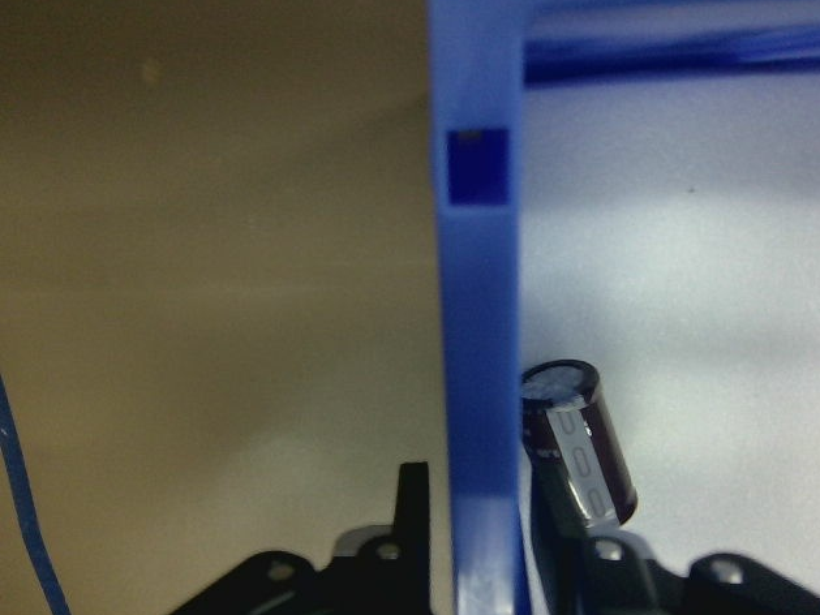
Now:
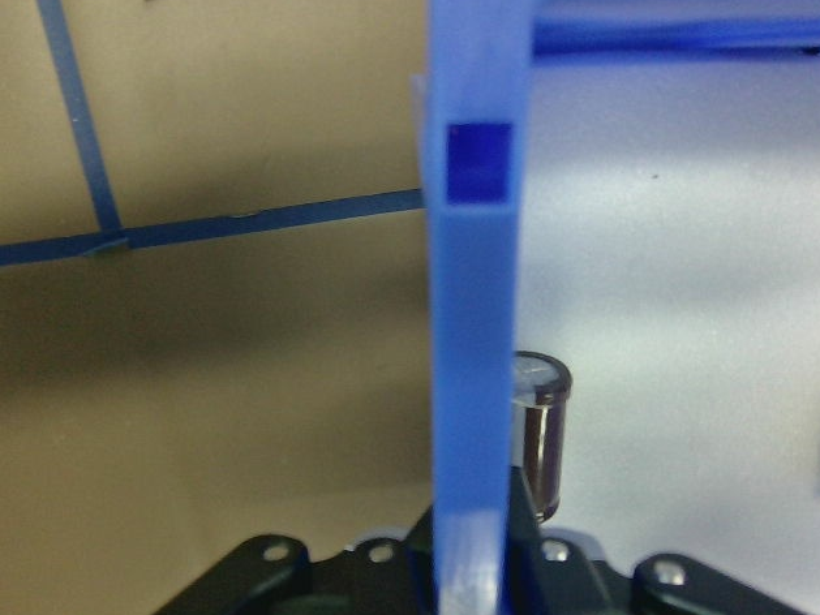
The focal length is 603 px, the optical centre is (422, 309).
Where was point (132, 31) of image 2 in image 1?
out of view
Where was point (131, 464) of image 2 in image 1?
out of view
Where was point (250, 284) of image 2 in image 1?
out of view
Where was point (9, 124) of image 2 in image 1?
out of view
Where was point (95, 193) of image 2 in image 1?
out of view
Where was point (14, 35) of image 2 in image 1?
out of view
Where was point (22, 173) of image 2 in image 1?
out of view
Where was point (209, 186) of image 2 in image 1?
out of view
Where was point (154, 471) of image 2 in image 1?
out of view
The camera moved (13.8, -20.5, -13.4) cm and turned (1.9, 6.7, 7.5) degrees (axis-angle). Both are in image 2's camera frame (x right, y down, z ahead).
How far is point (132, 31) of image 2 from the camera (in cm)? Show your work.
Same point in image 1: out of view, so can't triangulate
Estimated depth ≈ 26.2 cm
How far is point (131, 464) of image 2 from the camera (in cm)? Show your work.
Same point in image 1: out of view, so can't triangulate
Estimated depth ≈ 32.3 cm
